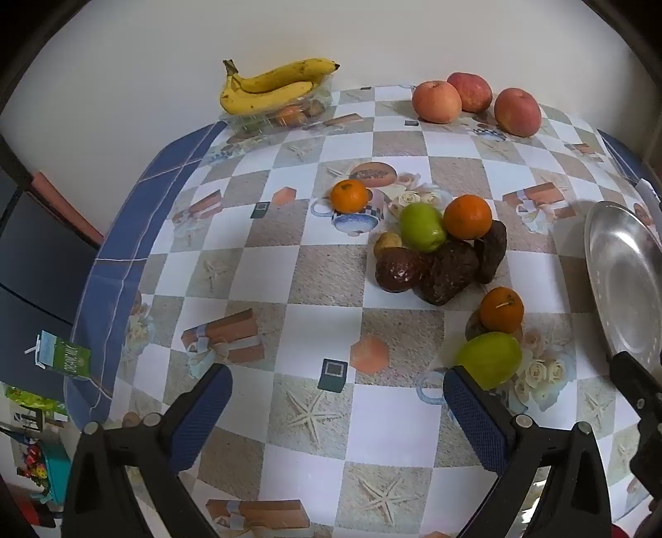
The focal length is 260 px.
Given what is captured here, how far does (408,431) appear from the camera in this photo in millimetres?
162

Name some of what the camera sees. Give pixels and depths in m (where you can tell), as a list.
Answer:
- clear plastic tray [286,113]
- wide steel bowl [624,282]
- green fruit [490,358]: 0.141 m
- checked tablecloth [289,256]: 0.248 m
- small orange [349,196]: 0.229 m

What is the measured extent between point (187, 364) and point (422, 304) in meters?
0.235

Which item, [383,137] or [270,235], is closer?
[270,235]

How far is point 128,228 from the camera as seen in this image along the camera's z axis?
0.376 metres

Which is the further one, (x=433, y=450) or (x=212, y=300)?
(x=212, y=300)

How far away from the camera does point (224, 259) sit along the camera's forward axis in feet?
0.877

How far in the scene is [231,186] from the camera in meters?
0.319

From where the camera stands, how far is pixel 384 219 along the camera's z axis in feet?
0.796

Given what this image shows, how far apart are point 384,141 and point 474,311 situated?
0.238 m

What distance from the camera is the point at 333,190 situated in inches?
9.32

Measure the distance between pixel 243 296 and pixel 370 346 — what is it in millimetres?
134

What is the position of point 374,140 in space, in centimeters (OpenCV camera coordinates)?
(5.1, -20.0, 29.1)

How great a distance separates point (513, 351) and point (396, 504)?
0.468 feet

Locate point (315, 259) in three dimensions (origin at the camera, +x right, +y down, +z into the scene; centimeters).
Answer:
(-1.9, -3.0, 24.0)

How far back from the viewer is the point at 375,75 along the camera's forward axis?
1.152ft

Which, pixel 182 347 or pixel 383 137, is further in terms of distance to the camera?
pixel 383 137

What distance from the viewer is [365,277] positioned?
221mm
